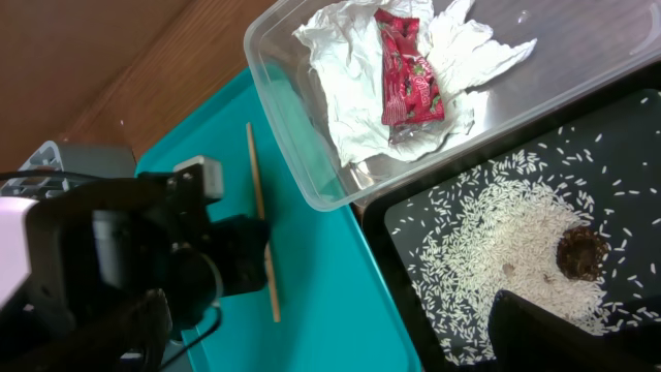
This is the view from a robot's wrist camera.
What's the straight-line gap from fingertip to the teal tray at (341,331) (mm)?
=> Looks like 299 millimeters.
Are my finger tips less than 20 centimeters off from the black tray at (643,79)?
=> Nope
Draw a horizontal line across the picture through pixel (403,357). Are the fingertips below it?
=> Nope.
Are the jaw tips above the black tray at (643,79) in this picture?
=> Nope.
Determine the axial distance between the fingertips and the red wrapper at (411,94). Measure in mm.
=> About 224 millimeters, forward only.
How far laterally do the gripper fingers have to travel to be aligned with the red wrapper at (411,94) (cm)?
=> My estimate is 7.1 centimeters right.
